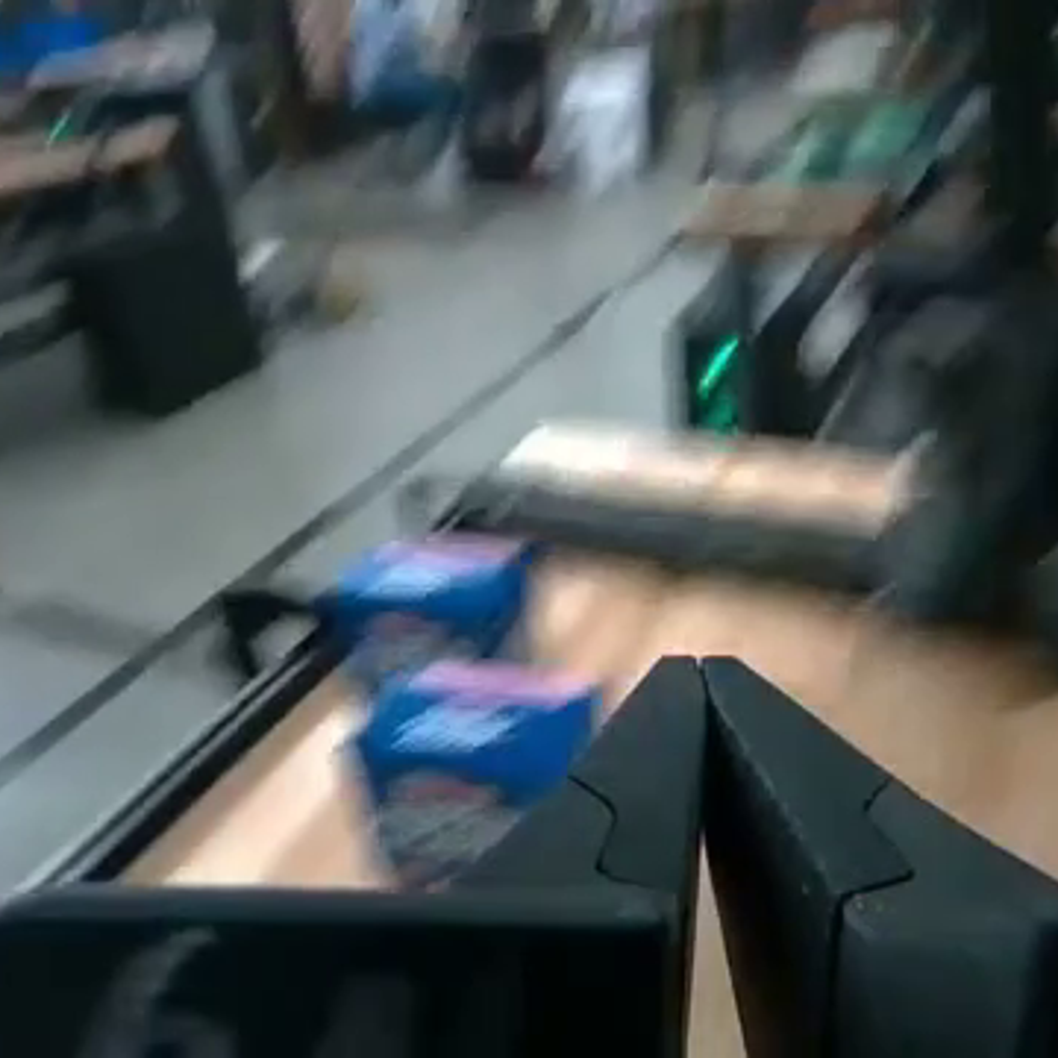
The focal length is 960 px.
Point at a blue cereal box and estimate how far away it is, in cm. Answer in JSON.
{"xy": [480, 724], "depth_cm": 30.1}
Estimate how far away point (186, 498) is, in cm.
265.2
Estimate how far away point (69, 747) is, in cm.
182.7
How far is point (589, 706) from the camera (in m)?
0.30
